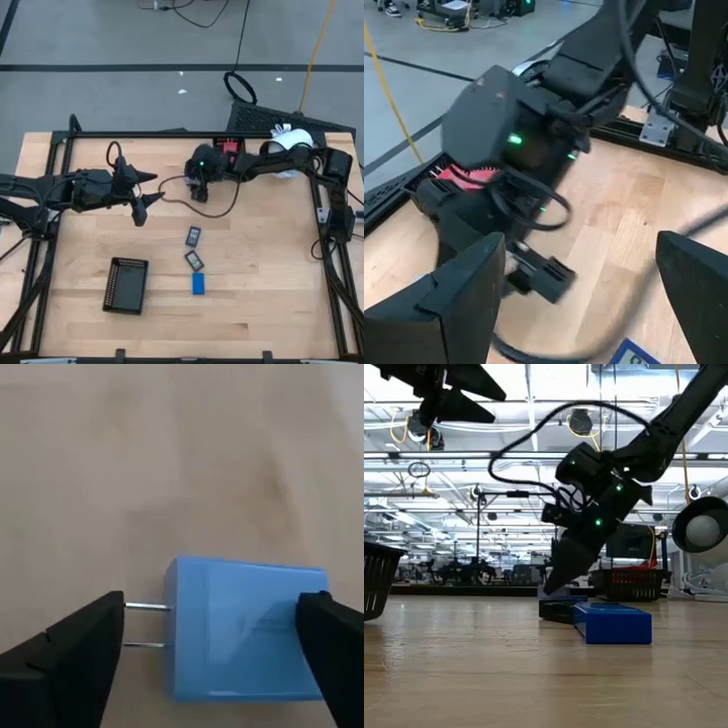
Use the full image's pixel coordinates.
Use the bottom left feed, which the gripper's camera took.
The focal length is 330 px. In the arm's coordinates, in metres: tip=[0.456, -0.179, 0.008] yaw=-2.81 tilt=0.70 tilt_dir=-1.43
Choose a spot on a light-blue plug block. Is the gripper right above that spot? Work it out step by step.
Light-blue plug block: at (249, 629)
Spot straight below the gripper: (208, 603)
Error right in the image ≈ 0.012 m
Error up in the image ≈ -0.009 m
Image right, in the arm's axes = (cos(yaw), sin(yaw)) = (cos(-2.81), sin(-2.81)) = (-0.946, -0.326)
Image up, in the arm's axes = (-sin(yaw), cos(yaw)) = (0.326, -0.946)
Move = error right × image right + error up × image up = 0.012 × (-0.946, -0.326) + (-0.009) × (0.326, -0.946) = (-0.014, 0.005) m
Goal = tip + move = (0.456, -0.179) + (-0.014, 0.005) = (0.442, -0.174) m
Distance to move = √((-0.014)² + 0.005²) = 0.015 m
Lined up (within 0.02 m)? 0.015 < 0.02, so yes
